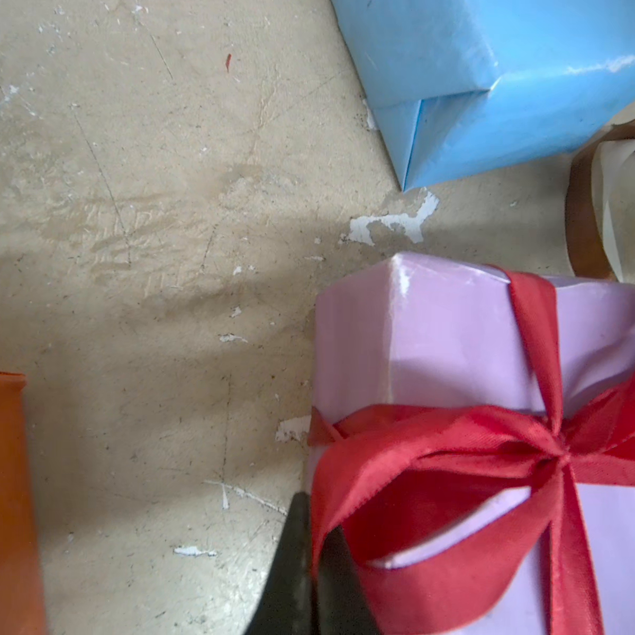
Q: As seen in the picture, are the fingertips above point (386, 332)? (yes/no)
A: no
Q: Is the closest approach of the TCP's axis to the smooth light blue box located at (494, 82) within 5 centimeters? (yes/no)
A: no
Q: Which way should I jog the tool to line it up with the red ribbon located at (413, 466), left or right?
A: right
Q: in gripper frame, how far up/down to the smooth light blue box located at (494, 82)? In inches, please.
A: 4 inches up
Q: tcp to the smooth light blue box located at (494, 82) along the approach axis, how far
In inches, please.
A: 4 inches
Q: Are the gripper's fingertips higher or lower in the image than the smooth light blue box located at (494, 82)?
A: lower
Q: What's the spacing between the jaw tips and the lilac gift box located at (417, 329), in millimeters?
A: 58 millimeters
